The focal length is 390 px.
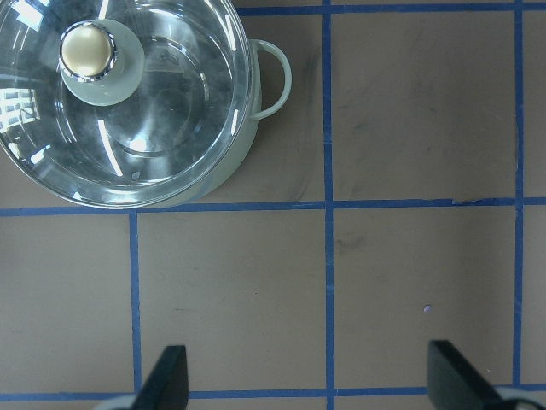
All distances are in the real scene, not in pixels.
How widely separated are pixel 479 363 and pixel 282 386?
0.818 feet

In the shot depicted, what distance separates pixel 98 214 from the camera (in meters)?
0.488

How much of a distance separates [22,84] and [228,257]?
280 millimetres

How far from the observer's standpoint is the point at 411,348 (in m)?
0.493

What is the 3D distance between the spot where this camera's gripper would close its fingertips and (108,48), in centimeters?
25.5

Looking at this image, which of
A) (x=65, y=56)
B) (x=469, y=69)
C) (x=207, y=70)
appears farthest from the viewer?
(x=469, y=69)

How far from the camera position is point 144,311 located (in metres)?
0.494

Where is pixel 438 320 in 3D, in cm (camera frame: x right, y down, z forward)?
(20.0, 14.8, 49.1)

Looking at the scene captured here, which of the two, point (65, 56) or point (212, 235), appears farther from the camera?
point (212, 235)

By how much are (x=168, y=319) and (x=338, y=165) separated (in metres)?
0.286

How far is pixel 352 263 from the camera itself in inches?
19.25

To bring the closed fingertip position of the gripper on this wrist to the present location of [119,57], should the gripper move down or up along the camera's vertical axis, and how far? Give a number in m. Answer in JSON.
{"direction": "up", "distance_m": 0.170}

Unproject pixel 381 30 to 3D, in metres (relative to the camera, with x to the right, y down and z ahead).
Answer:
(0.125, -0.207, 0.475)

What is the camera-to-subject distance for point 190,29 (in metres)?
0.408

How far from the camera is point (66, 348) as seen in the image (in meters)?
0.496

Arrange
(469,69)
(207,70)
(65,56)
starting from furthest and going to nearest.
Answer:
(469,69) > (207,70) > (65,56)

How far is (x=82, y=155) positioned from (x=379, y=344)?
1.340 feet

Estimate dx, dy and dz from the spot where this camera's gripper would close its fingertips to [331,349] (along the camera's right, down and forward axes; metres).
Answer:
(0.056, 0.125, 0.334)

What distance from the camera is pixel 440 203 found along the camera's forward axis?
485mm

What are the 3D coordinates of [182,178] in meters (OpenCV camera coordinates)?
(-0.087, -0.021, 0.357)

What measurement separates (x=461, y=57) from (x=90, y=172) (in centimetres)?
44.2

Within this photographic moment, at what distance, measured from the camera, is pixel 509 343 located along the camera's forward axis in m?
0.492

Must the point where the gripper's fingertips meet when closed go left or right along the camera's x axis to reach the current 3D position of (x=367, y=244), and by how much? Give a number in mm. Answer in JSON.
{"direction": "right", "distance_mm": 99}

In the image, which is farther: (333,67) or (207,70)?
(333,67)

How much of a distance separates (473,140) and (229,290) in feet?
1.155

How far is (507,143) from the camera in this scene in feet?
1.576

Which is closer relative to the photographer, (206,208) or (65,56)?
(65,56)
